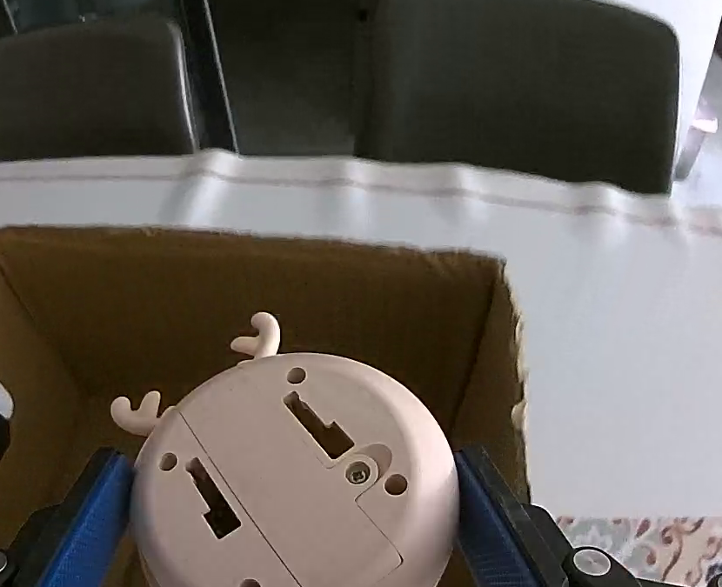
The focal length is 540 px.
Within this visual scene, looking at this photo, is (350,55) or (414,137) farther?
(350,55)

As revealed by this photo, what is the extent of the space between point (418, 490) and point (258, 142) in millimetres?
1756

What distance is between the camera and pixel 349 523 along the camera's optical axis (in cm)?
9.1

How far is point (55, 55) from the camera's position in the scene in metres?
0.487

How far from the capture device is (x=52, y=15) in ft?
4.126

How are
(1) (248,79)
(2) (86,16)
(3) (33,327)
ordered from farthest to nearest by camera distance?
(1) (248,79) → (2) (86,16) → (3) (33,327)

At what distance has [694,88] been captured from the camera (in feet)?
3.736

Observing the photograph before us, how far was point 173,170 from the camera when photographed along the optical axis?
471mm

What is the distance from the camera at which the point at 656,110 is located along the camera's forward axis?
1.732 feet

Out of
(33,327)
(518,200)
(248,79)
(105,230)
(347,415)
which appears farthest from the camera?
(248,79)

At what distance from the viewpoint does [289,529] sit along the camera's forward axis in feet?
0.297

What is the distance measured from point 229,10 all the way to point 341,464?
301.5 cm

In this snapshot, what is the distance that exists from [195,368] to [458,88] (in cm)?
46.0

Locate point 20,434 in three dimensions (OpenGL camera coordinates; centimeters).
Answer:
(-17.8, -7.4, -23.5)

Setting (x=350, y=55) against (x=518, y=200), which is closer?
(x=518, y=200)

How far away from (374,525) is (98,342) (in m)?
0.209

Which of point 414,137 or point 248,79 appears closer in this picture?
point 414,137

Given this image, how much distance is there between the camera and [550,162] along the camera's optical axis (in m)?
0.584

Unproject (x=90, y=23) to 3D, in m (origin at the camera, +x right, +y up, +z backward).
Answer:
(-0.286, 0.305, -0.483)

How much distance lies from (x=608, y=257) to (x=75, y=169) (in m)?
0.506

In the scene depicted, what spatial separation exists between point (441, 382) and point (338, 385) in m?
0.126

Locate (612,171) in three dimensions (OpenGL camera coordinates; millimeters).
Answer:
(298, 142, -570)

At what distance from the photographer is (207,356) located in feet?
0.793
